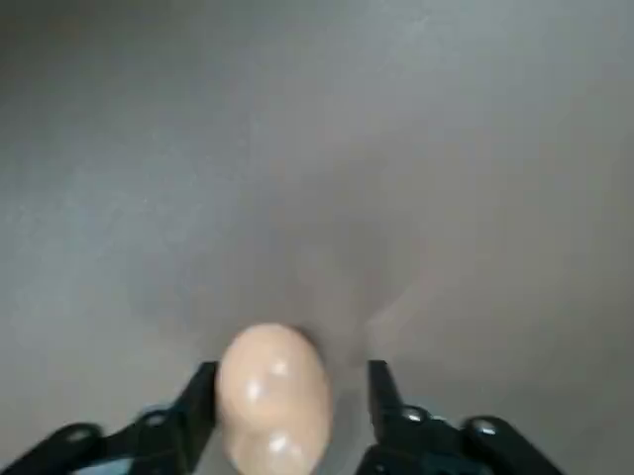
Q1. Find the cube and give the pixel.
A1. Not in view

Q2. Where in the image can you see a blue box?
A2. Not found

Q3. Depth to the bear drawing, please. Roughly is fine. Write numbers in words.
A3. No bear drawing in view

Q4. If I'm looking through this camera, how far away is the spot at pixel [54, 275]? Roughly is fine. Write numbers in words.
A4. Sixteen centimetres

